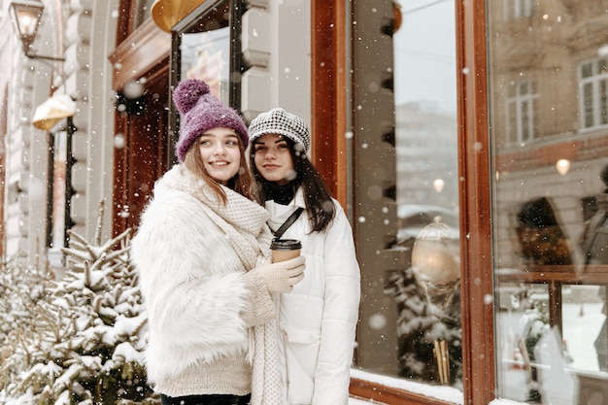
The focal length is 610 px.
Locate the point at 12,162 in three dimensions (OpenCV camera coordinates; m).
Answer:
(-5.80, -0.79, 12.05)

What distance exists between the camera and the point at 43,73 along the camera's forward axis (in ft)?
37.1

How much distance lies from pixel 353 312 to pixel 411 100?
2.67 m

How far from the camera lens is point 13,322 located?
18.7 ft

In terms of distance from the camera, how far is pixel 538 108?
4207 millimetres

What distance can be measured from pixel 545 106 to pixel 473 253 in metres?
1.60

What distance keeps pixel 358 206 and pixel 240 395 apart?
2.28m

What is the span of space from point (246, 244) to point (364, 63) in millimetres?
2590

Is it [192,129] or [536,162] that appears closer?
[192,129]

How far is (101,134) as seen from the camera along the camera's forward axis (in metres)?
8.40

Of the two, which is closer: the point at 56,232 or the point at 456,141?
the point at 456,141

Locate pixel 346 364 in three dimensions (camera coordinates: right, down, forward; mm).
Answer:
(164, 630, 2355)

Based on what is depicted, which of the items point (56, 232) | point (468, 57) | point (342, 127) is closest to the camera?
point (468, 57)

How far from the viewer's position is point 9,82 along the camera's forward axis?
13.3m

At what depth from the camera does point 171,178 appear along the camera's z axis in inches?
91.0

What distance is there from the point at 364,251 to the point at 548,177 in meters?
1.35

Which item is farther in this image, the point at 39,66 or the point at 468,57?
the point at 39,66

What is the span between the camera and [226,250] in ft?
7.30

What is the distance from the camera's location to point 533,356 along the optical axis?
354 centimetres

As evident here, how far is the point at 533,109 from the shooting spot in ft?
13.6

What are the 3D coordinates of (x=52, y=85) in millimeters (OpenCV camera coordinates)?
(-4378, -2032, 10570)

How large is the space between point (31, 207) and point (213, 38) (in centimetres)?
704

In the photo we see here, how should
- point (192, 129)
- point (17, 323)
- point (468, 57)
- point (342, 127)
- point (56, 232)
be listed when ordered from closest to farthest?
point (192, 129)
point (468, 57)
point (342, 127)
point (17, 323)
point (56, 232)
